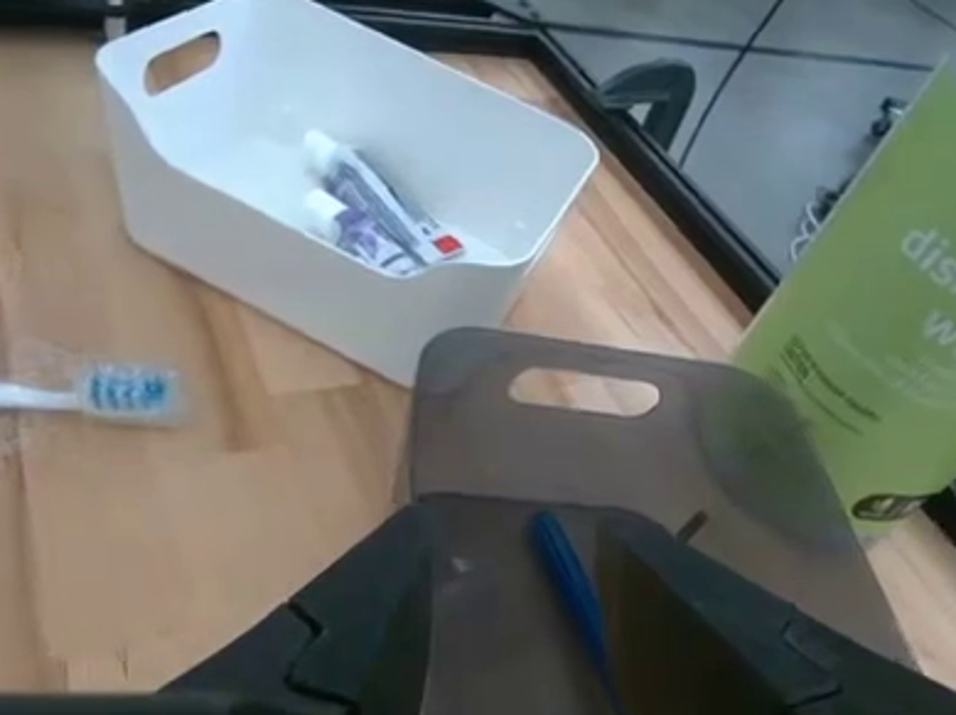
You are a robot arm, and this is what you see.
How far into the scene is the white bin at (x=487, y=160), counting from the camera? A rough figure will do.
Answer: 41 cm
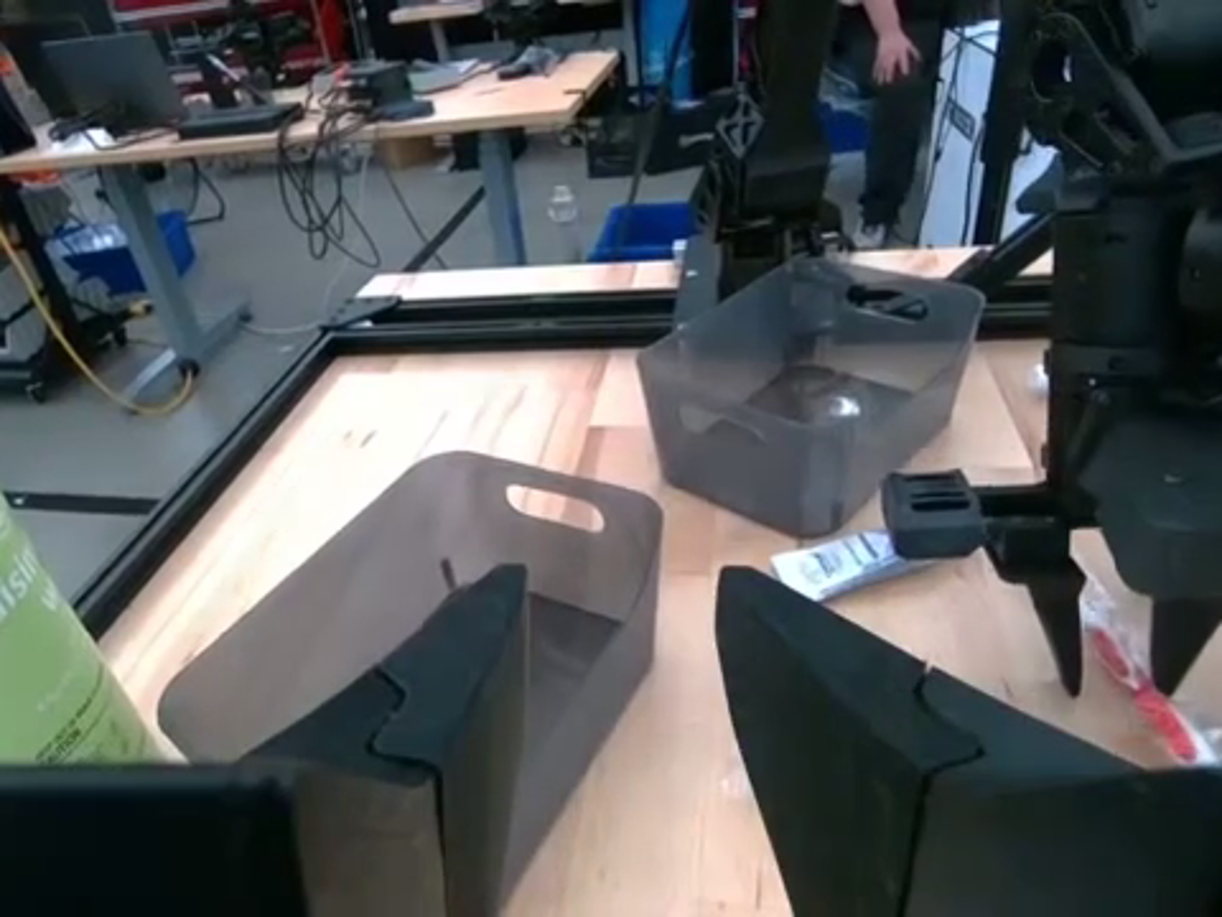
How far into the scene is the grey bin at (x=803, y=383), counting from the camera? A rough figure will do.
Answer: 59 cm
